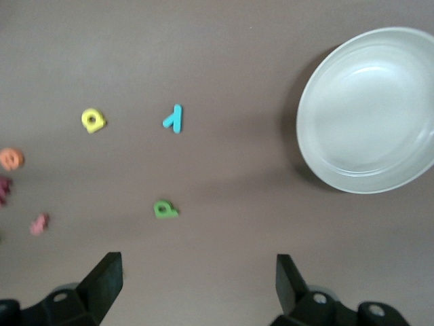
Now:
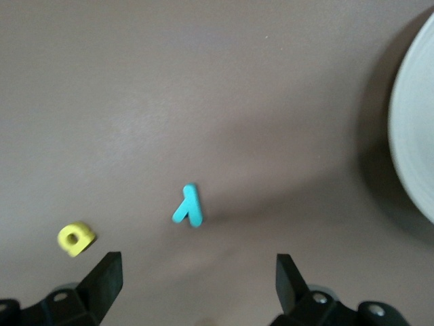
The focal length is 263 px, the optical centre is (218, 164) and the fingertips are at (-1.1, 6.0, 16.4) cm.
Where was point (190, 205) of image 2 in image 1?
[175, 118]
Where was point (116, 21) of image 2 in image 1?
out of view
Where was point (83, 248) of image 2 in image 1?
[97, 129]
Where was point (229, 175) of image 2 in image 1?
[204, 107]
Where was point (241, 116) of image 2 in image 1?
[222, 72]
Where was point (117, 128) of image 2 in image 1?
[141, 55]
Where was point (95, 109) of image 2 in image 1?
[129, 37]
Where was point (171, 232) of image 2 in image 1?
[158, 132]
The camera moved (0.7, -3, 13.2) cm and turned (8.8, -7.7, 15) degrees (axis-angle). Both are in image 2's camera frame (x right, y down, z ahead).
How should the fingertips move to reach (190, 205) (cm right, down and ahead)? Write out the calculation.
Same point in image 1: (175, 118)
Lens distortion: small
Without the rotation = (175, 118) rotated by (-8.8, 7.7, -15) degrees = (206, 167)
Parallax in y = 167 - 205 = -38 px
Pixels from centre = 167 - 164 = 3 px
Depth = (focal length × move down - pixels from centre × move ahead) / parallax = (263 × (-3) - 3 × 13.2) / (-38) = (-789 - 39.6) / (-38) = -828.6 / (-38) = 21.8 cm
Right of the camera = (x - centre x) × depth / focal length = (190 - 218) × 21.8 / 263 = -2.3 cm
Down from the camera = (y - centre y) × depth / focal length = (205 - 164) × 21.8 / 263 = 3.4 cm
Offset = (right, down, depth) - fingertips = (-2.3, 3.4, 21.8) - (-1.1, 6.0, 16.4) = (-1.2, -2.6, 5.4) cm
Between the fingers? no
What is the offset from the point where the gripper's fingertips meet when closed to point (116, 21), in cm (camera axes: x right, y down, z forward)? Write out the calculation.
Same point in image 1: out of view, so can't triangulate
Estimated depth ≈ 20.1 cm
Right of the camera = (x - centre x) × depth / focal length = (116 - 218) × 20.1 / 263 = -7.8 cm
Down from the camera = (y - centre y) × depth / focal length = (21 - 164) × 20.1 / 263 = -10.9 cm
Offset = (right, down, depth) - fingertips = (-7.8, -10.9, 20.1) - (-1.1, 6.0, 16.4) = (-6.7, -16.9, 3.7) cm
Between the fingers? no
